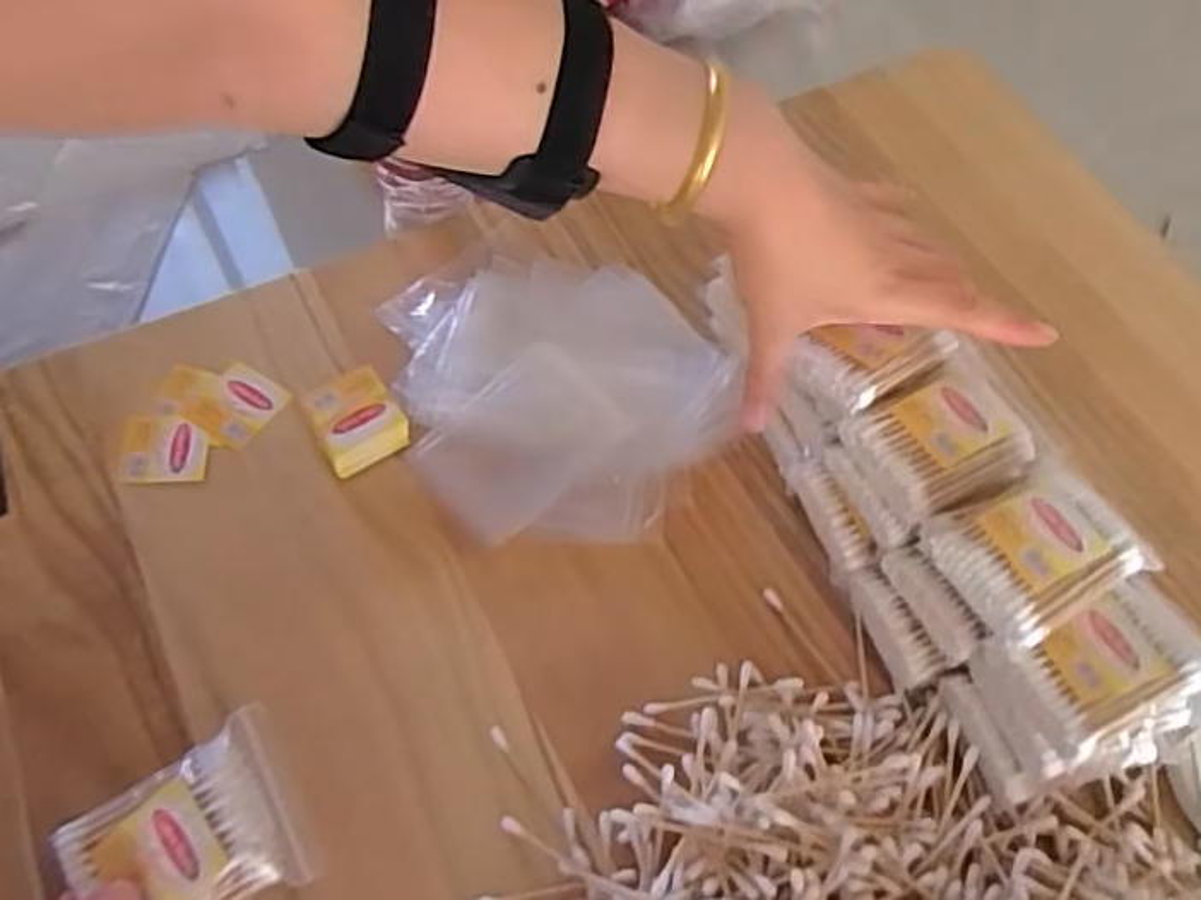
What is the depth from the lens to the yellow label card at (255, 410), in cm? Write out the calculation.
Opposite edges: (241, 362), (241, 447)
Actual span across the view ≈ 4.5 cm
Span in pixels = 447 − 362 = 85 px
Focal length ≈ 960 px
Depth = focal length × actual span ÷ span in pixels = 960 × 4.5 ÷ 85 = 50.8 cm
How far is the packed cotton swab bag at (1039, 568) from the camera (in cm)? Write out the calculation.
Opposite edges: (959, 596), (1107, 504)
Actual span across the view ≈ 7.4 cm
Span in pixels = √((1107 − 959)² + (596 − 504)²) = 174 px
Depth = focal length × actual span ÷ span in pixels = 960 × 7.4 ÷ 174 = 40.8 cm
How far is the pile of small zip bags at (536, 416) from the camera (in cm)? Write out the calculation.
Opposite edges: (395, 389), (739, 391)
Actual span across the view ≈ 18.4 cm
Span in pixels = √((739 − 395)² + (391 − 389)²) = 344 px
Depth = focal length × actual span ÷ span in pixels = 960 × 18.4 ÷ 344 = 51.3 cm
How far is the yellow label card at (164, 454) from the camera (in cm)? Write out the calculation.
Opposite edges: (120, 449), (210, 449)
Actual span across the view ≈ 4.6 cm
Span in pixels = 210 − 120 = 90 px
Depth = focal length × actual span ÷ span in pixels = 960 × 4.6 ÷ 90 = 49.1 cm
